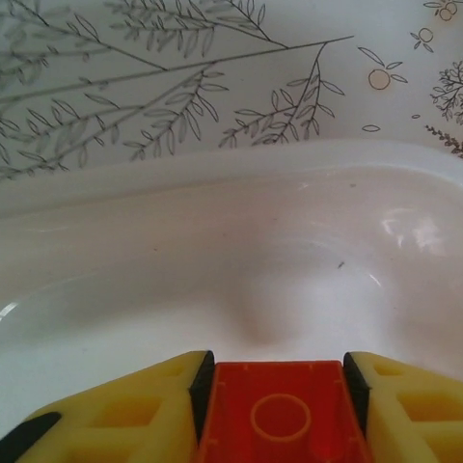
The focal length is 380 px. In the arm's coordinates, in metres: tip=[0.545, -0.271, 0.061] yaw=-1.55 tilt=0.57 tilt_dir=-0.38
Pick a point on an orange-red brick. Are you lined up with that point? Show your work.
Orange-red brick: at (279, 422)
Spot straight below the gripper: (279, 369)
Gap right in the picture ≈ -0.004 m
Gap up in the picture ≈ -0.007 m
Picture right, in the arm's axes = (cos(yaw), sin(yaw)) = (cos(-1.55), sin(-1.55)) = (0.021, -1.000)
Picture up, in the arm's axes = (-sin(yaw), cos(yaw)) = (1.000, 0.021)
Move = gap right * picture right + gap up * picture up = -0.004 * (0.021, -1.000) + (-0.007) * (1.000, 0.021) = (-0.007, 0.004) m
Goal = tip + move = (0.545, -0.271) + (-0.007, 0.004) = (0.538, -0.267) m
Distance to move = sqrt((-0.007)^2 + 0.004^2) = 0.008 m
Lined up (within 0.02 m)? 0.008 < 0.02, so yes
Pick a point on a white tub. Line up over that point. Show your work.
White tub: at (366, 183)
Spot straight below the gripper: (279, 369)
Gap right in the picture ≈ 0.037 m
Gap up in the picture ≈ 0.052 m
Picture right, in the arm's axes = (cos(yaw), sin(yaw)) = (cos(-1.55), sin(-1.55)) = (0.021, -1.000)
Picture up, in the arm's axes = (-sin(yaw), cos(yaw)) = (1.000, 0.021)
Move = gap right * picture right + gap up * picture up = 0.037 * (0.021, -1.000) + 0.052 * (1.000, 0.021) = (0.053, -0.036) m
Goal = tip + move = (0.545, -0.271) + (0.053, -0.036) = (0.598, -0.307) m
Distance to move = sqrt(0.053^2 + (-0.036)^2) = 0.064 m
Lined up before moving (within 0.02 m)? 0.064 >= 0.02, so no
